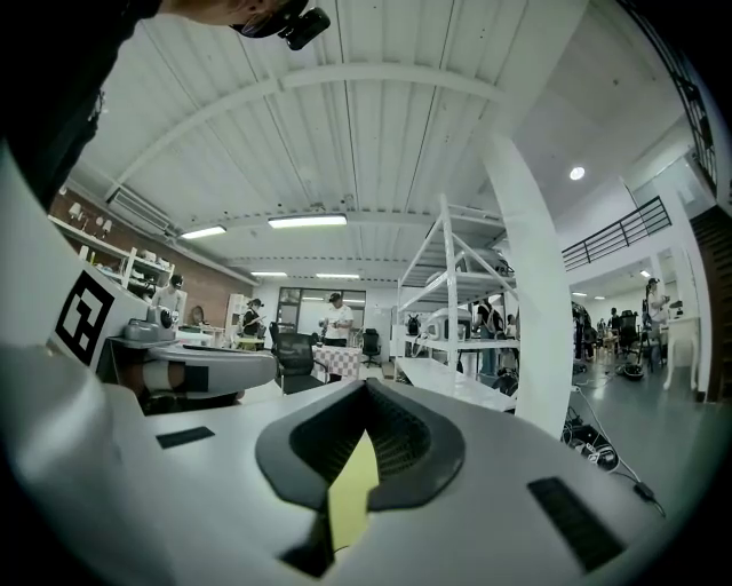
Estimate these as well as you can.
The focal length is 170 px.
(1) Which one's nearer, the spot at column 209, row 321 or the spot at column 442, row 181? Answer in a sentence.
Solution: Pretty sure it's the spot at column 442, row 181.
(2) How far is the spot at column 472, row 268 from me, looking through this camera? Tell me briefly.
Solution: Around 1.05 meters.
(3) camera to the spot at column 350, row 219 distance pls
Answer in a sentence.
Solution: The spot at column 350, row 219 sits about 2.48 meters away.
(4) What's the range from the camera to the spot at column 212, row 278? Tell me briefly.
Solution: 4.11 meters or so.
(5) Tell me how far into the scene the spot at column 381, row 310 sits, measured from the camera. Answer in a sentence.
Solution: It's 4.77 meters away.
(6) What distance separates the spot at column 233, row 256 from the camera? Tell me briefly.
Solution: Around 4.21 meters.
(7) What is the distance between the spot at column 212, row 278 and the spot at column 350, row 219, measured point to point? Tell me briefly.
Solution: roughly 4.69 meters
